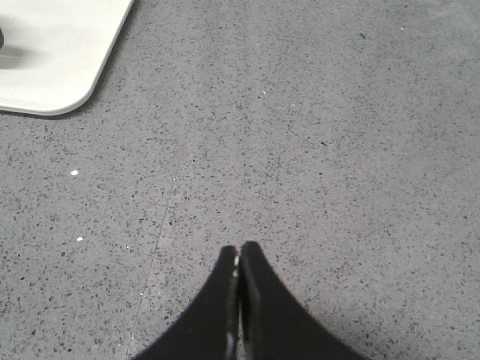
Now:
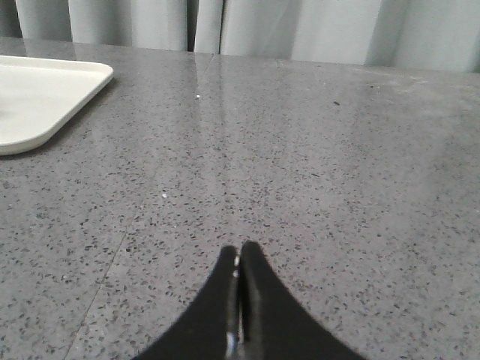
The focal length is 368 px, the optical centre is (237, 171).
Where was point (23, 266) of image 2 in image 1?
[97, 236]
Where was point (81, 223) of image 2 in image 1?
[132, 196]
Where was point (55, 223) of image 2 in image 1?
[113, 194]
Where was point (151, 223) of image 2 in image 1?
[186, 196]
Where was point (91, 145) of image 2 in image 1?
[127, 101]
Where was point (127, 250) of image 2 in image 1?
[170, 223]
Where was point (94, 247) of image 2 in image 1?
[145, 220]
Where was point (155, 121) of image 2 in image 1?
[181, 65]
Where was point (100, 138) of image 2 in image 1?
[134, 90]
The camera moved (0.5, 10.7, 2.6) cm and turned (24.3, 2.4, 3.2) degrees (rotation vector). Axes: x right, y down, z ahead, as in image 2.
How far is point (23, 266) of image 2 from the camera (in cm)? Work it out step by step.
Match in image 1: (97, 236)
Lens distortion: small
Corrected for the turn = (97, 236) rotated by (-24.3, -2.4, -3.2) degrees = (58, 436)
Parallax in y = 436 - 266 = 170 px
Pixels from centre = 436 - 171 = 265 px
Depth = (focal length * move down - pixels from centre * move ahead) / parallax = (368 * 10.7 - 265 * 2.6) / 170 = (3937.6 - 689) / 170 = 3248.6 / 170 = 19.1 cm
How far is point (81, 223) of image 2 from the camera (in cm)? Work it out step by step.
Match in image 1: (132, 196)
Lens distortion: small
Corrected for the turn = (132, 196) rotated by (-24.3, -2.4, -3.2) degrees = (106, 378)
Parallax in y = 378 - 223 = 155 px
Pixels from centre = 378 - 171 = 207 px
Depth = (focal length * move down - pixels from centre * move ahead) / parallax = (368 * 10.7 - 207 * 2.6) / 155 = (3937.6 - 538.2) / 155 = 3399.4 / 155 = 21.9 cm
